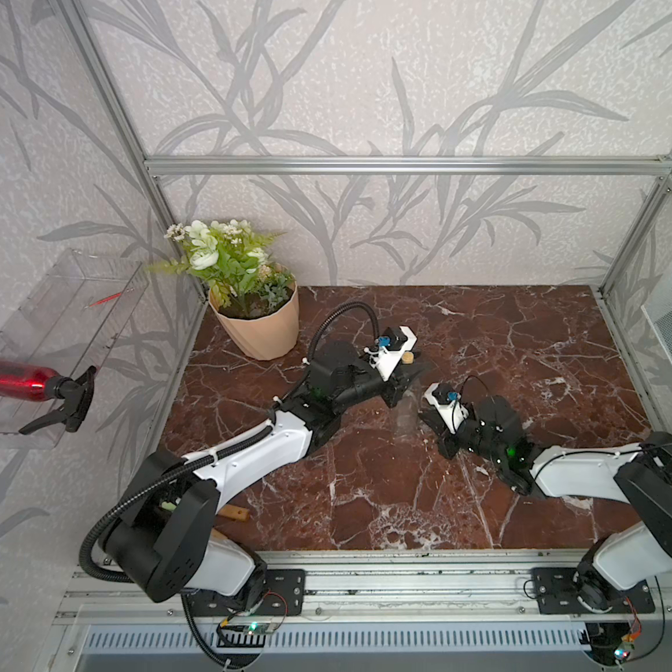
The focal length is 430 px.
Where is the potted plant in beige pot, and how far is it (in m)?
(255, 302), 1.037 m
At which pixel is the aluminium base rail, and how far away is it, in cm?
(321, 587), 76.6 cm
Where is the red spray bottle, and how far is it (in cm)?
(14, 379), 55.8 cm
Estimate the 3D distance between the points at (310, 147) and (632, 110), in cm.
69.1
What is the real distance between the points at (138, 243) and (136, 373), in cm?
30.0
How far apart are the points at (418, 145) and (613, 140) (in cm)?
43.3
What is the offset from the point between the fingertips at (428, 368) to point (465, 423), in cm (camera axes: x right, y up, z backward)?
6.8, -10.1, -0.3
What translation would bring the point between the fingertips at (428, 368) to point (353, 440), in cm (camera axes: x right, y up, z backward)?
-15.0, -17.5, -16.3
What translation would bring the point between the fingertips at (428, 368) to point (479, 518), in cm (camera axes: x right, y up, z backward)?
10.5, -29.9, -5.4
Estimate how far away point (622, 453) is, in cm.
53.2
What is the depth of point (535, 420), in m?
0.97
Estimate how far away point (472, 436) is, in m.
0.76
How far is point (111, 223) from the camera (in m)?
0.89
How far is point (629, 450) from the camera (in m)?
0.52
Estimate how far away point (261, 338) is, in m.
0.97
